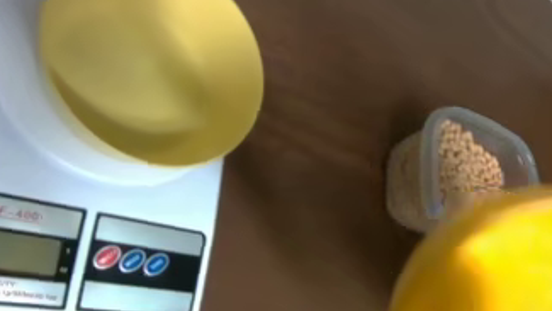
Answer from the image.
Operator: How much distance lies between the point at column 184, row 29 and the scale located at column 61, row 182, point to point? (Unit: centimeters)
Robot: around 11.2cm
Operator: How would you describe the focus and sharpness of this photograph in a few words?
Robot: Soft and somewhat blurry.
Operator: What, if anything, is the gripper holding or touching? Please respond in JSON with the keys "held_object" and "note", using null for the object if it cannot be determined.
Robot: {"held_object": null, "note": "No gripper fingers are clearly visible; a smooth, rounded yellow object is close to the camera at the lower right, but whether it is held or is part of the gripper cannot be determined."}
Operator: How far does the camera sit from the scale located at column 61, row 182? (Unit: centimeters)
Robot: around 32.2cm
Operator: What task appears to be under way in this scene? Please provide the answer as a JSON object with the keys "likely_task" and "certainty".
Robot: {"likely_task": "weighing or portioning small beige grains or beans using a bowl on a digital scale", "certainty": "moderate"}
Operator: How far is the point at column 167, row 33 from me, looking through this camera? (Unit: centimeters)
Robot: around 34.9cm
Operator: Which is the more distant of the point at column 546, row 118 and the point at column 202, row 46?
Robot: the point at column 546, row 118
